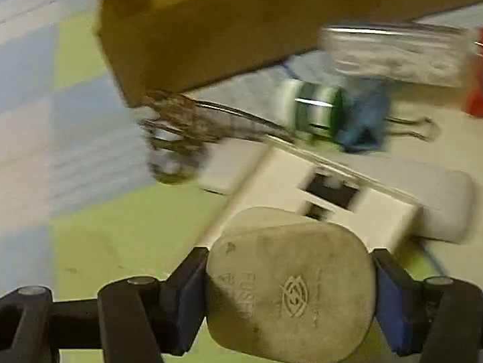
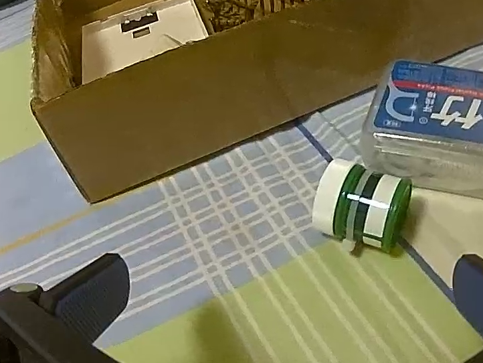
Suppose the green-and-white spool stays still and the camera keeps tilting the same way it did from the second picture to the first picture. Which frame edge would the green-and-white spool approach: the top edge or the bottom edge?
the top edge
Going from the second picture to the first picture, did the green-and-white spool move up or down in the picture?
up
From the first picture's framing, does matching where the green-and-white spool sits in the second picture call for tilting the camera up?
yes
